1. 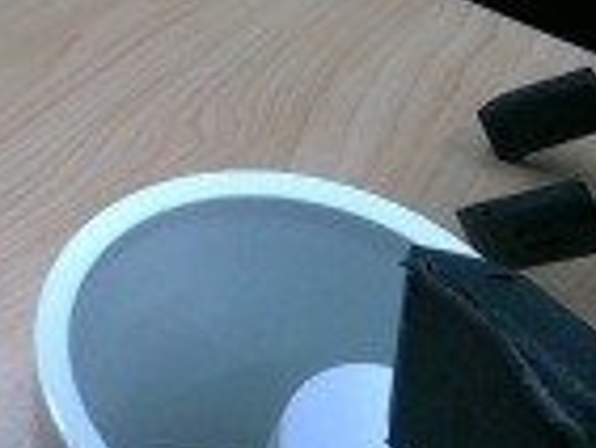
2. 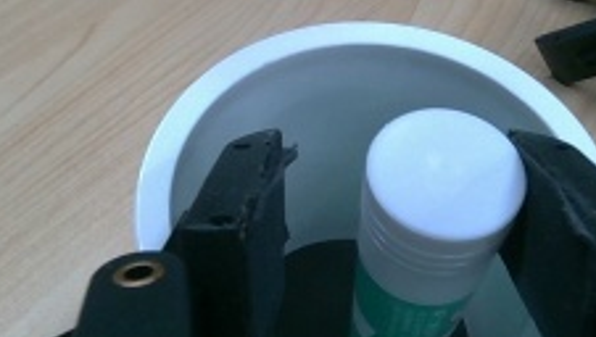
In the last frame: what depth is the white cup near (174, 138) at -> around 13.8 cm
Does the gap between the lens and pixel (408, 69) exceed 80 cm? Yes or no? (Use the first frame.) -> no
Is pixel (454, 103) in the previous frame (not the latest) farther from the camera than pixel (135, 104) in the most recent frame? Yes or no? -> yes
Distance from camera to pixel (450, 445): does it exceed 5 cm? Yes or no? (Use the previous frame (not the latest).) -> yes
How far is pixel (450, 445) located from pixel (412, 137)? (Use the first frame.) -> around 40.6 cm
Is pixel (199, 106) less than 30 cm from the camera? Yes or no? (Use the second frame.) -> yes
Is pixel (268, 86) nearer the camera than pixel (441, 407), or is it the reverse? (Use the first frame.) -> pixel (441, 407)
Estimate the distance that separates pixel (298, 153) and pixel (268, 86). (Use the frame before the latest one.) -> around 6.0 cm
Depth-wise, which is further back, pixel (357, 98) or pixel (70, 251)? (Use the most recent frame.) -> pixel (70, 251)
